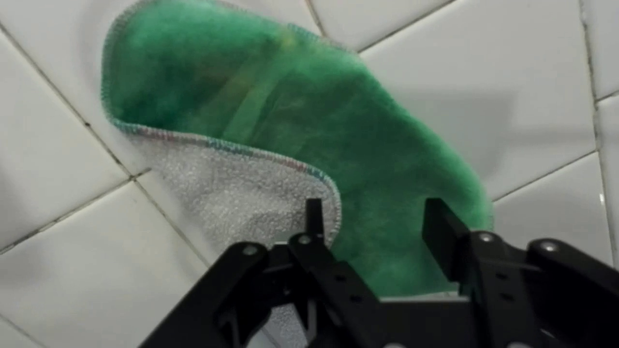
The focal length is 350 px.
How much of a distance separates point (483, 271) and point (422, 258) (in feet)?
0.329

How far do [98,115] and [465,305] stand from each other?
0.164 m

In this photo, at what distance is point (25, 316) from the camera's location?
0.652ft

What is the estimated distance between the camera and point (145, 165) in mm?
172

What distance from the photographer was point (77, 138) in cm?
16.3

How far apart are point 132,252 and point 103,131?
0.221ft

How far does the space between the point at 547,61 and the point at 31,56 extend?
23.5cm

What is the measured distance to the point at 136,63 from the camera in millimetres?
142

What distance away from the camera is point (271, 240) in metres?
0.176

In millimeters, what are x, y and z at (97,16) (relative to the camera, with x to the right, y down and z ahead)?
(-87, -65, 145)

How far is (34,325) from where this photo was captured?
0.202 m

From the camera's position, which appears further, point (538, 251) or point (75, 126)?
point (75, 126)

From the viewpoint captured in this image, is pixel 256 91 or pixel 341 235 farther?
pixel 341 235

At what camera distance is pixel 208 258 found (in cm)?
19.9

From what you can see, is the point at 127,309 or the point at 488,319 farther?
the point at 127,309

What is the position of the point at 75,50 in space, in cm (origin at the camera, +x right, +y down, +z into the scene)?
(-9.9, -5.3, 14.9)

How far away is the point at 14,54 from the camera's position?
0.146 m
